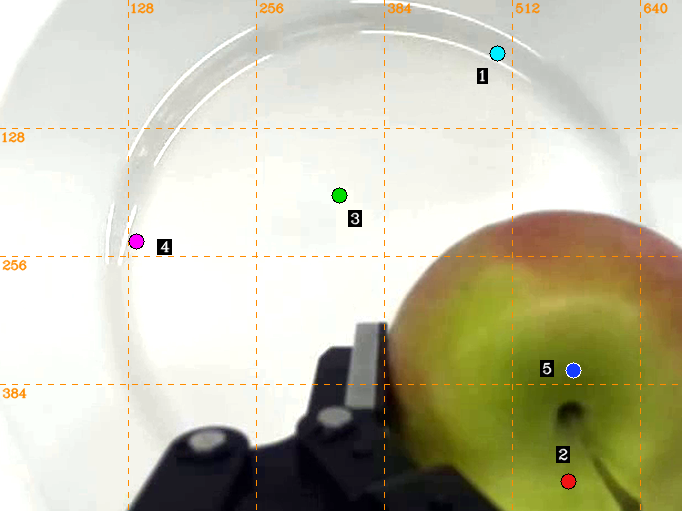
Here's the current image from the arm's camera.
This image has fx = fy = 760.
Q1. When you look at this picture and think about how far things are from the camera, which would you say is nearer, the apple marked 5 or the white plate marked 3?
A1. The apple

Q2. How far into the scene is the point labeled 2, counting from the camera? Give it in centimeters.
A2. 12.8 cm

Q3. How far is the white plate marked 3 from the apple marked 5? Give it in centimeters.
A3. 12.7 cm

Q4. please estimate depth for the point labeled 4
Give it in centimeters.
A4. 25.7 cm

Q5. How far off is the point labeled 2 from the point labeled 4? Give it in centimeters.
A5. 17.2 cm

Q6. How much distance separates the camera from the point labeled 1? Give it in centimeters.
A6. 22.5 cm

